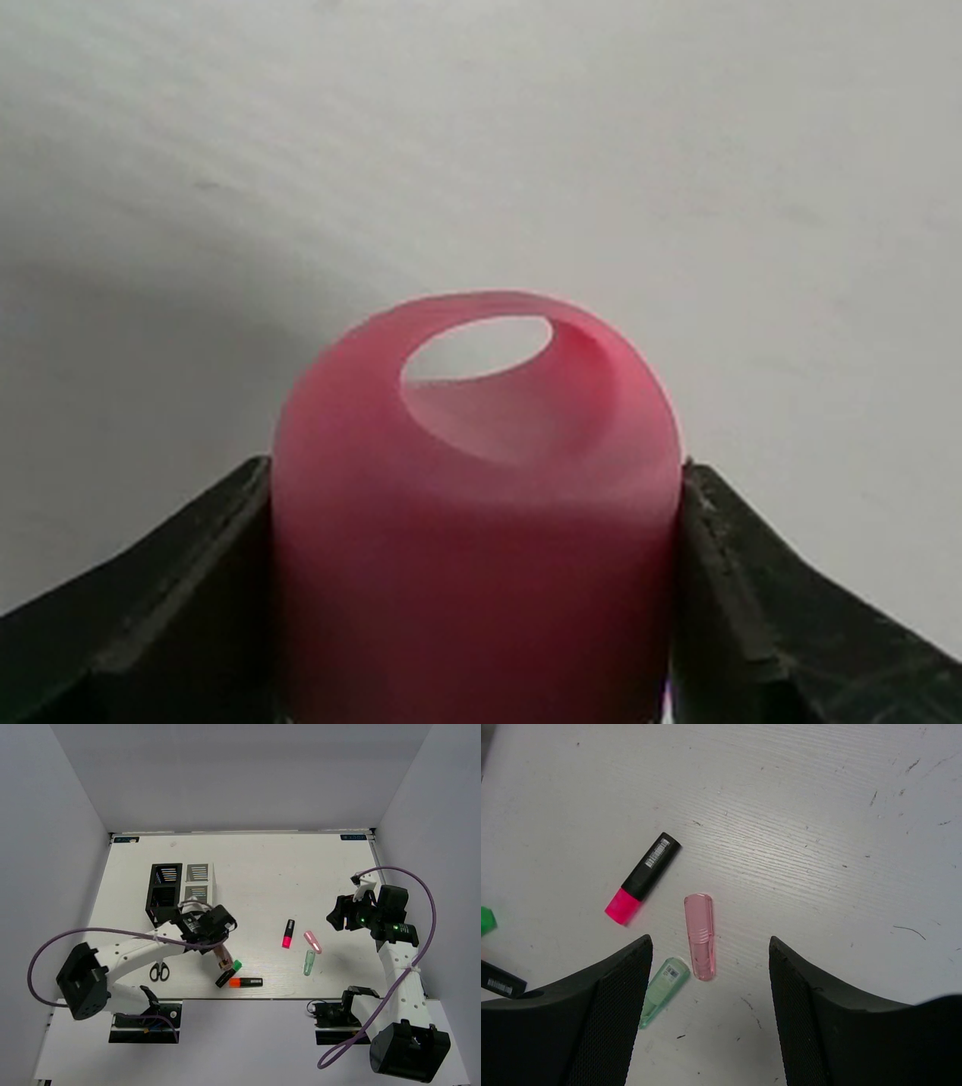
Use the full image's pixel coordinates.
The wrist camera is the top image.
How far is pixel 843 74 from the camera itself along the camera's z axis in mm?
241

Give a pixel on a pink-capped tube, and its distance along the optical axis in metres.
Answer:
[470, 494], 0.116 metres

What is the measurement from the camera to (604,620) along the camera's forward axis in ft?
0.394

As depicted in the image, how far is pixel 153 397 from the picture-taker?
0.750ft

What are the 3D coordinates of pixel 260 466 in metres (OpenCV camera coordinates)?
(-0.025, 0.012, 0.143)

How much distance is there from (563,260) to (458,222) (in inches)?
0.88

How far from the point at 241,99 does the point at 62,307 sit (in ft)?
0.158

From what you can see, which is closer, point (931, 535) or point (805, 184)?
point (805, 184)

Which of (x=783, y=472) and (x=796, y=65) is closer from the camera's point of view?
(x=796, y=65)

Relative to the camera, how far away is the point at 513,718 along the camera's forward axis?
0.388 ft

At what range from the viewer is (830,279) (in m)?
0.256

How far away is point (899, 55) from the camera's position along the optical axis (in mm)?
242

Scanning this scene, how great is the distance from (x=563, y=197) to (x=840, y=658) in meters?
0.158

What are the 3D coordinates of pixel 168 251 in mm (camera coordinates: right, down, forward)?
(-55, -20, 220)

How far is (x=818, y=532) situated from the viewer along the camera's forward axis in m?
0.279

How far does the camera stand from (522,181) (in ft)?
0.761

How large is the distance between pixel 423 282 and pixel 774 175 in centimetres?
7.3

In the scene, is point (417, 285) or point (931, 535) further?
point (931, 535)
